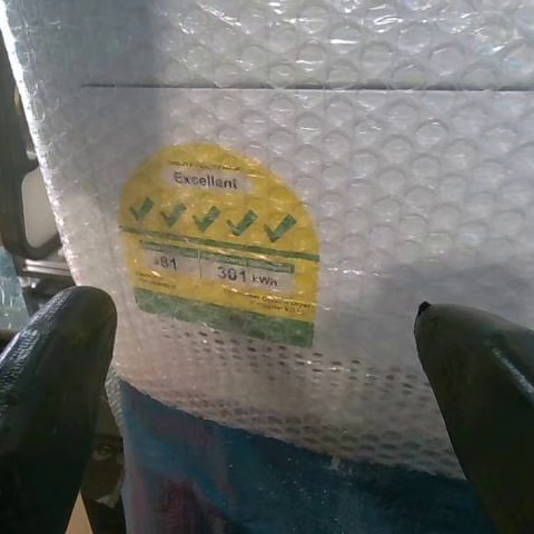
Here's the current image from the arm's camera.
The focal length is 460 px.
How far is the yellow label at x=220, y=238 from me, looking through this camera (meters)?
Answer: Roughly 0.172 meters.
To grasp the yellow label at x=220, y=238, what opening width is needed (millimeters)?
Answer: Roughly 81 millimeters.
